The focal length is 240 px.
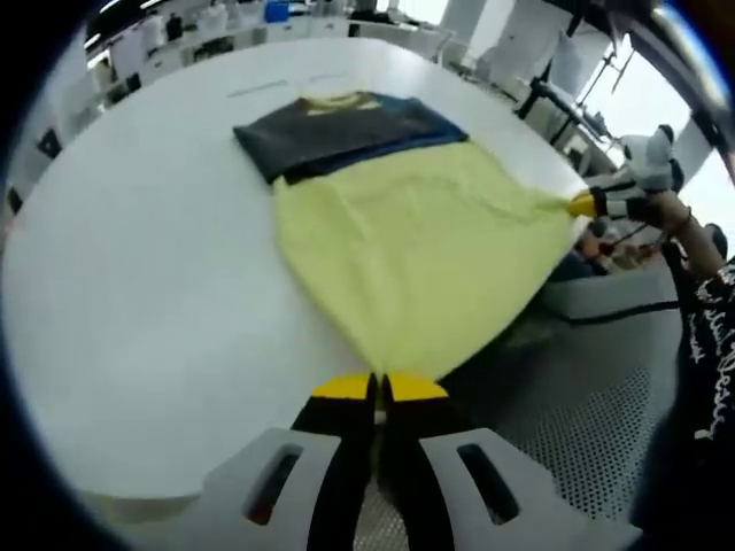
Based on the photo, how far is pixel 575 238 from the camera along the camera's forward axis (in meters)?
0.310

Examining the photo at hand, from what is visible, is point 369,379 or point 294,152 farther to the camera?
point 294,152

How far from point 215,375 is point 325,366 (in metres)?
0.090

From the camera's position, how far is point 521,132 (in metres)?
0.477

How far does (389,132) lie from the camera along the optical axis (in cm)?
31.4

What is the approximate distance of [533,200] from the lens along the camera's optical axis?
31.5 centimetres

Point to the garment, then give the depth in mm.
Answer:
(414, 247), 228 mm

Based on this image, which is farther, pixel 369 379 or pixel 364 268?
pixel 364 268

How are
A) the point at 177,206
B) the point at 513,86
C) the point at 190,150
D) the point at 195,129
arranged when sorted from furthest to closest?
the point at 513,86, the point at 195,129, the point at 190,150, the point at 177,206

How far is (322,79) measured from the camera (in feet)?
1.318

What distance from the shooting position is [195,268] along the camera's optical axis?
7.03 inches

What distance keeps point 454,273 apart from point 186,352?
248mm

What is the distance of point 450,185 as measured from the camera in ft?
0.946

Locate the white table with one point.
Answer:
[149,287]

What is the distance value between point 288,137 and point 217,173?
10.1 centimetres

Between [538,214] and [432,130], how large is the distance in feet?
0.701

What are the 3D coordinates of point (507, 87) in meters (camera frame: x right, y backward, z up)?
(2.372, -3.030, 3.282)

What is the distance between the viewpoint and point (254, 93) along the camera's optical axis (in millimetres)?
341

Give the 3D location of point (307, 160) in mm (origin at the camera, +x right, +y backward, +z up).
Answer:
(-76, -242, 119)
